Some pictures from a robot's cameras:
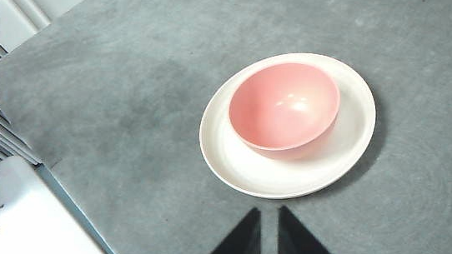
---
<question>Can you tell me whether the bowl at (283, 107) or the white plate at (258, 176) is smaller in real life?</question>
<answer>bowl</answer>
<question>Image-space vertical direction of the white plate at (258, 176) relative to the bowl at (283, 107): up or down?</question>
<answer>down</answer>
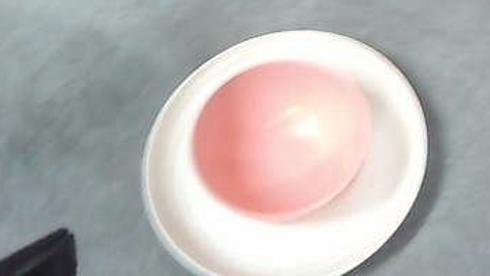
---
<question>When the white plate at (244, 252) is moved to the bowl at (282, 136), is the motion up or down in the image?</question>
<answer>up</answer>
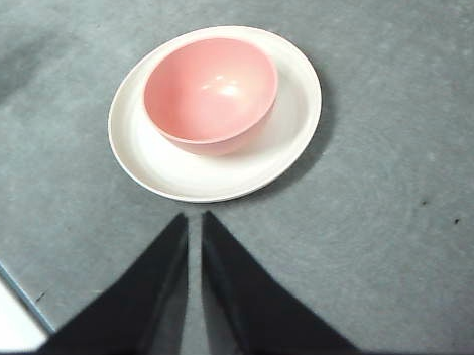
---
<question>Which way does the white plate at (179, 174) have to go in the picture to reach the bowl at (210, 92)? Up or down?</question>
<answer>up</answer>
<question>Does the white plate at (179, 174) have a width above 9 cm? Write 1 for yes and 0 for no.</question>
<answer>1</answer>
